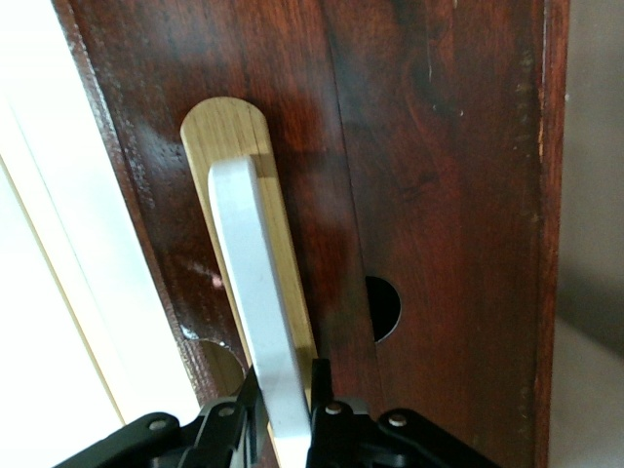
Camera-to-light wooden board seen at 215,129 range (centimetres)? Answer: 14.0 cm
